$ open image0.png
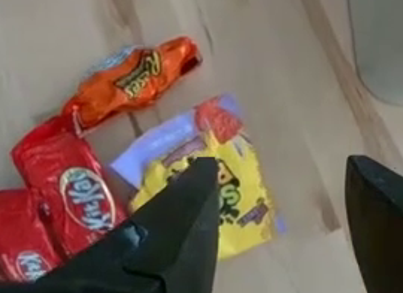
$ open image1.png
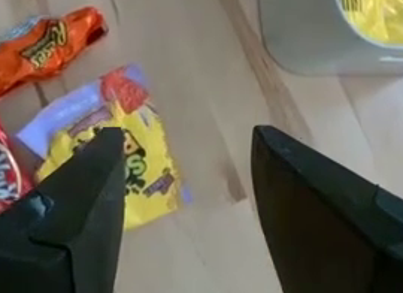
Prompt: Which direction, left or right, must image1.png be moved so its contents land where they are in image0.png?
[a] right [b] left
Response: a

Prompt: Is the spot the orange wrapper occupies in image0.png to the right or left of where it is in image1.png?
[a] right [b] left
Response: a

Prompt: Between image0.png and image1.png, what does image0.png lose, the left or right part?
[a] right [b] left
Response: a

